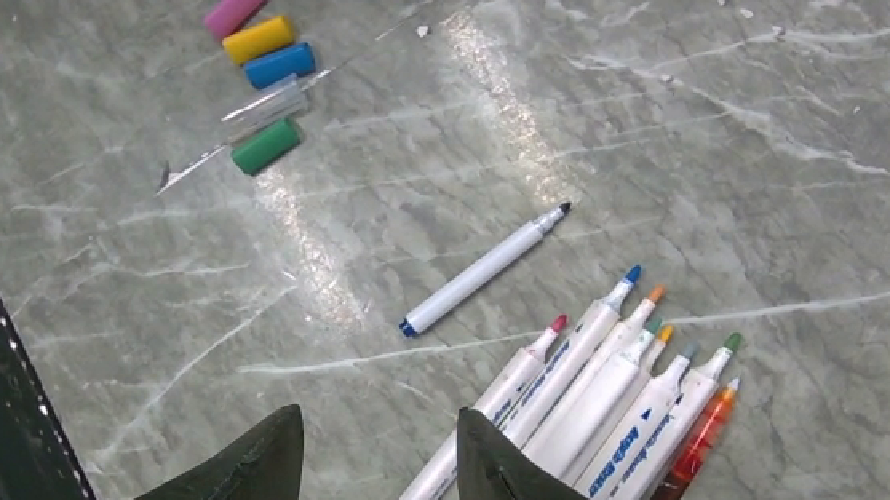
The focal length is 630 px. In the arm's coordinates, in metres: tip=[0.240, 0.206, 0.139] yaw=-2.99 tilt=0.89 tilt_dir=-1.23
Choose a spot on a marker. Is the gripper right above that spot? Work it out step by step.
Marker: pixel (531, 235)
Spot straight below the gripper: (458, 386)
Offset right in the image ~ 0.032 m
Offset up in the image ~ 0.063 m
Image right, in the arm's axes = (cos(yaw), sin(yaw)) = (cos(-2.99), sin(-2.99)) = (-0.989, -0.151)
Image up, in the arm's axes = (-sin(yaw), cos(yaw)) = (0.151, -0.989)
Move = offset right * image right + offset up * image up = 0.032 * (-0.989, -0.151) + 0.063 * (0.151, -0.989) = (-0.022, -0.067) m
Goal = tip + move = (0.240, 0.206) + (-0.022, -0.067) = (0.218, 0.139) m
Length of the move = sqrt((-0.022)**2 + (-0.067)**2) = 0.071 m
Lined up (within 0.02 m)? 0.071 >= 0.02, so no
